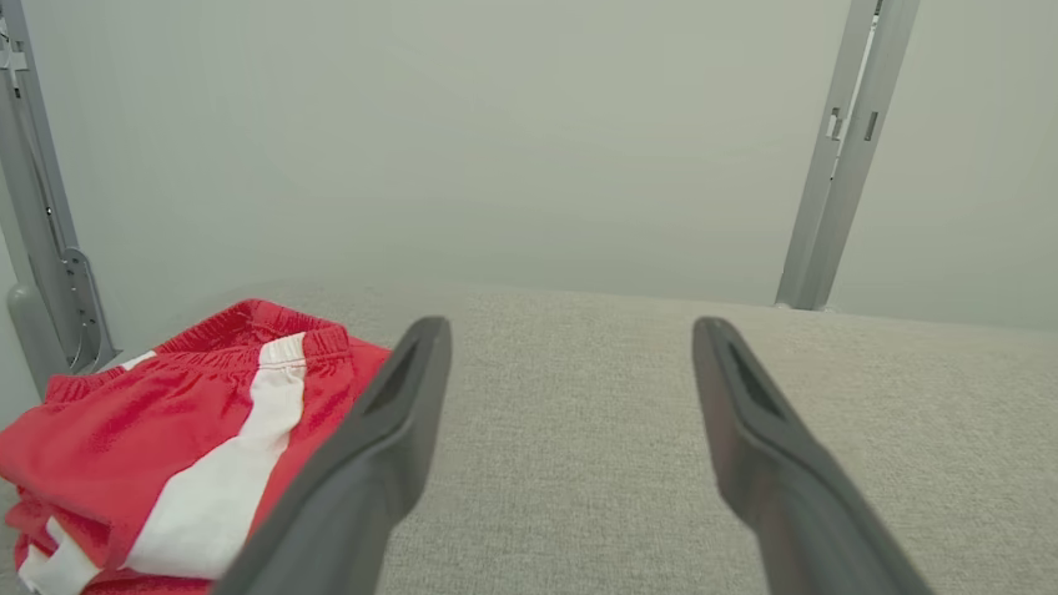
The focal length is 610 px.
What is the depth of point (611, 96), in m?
0.722
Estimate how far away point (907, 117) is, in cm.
72.4
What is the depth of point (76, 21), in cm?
68.9
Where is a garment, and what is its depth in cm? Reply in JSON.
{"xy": [159, 452], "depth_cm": 24.9}
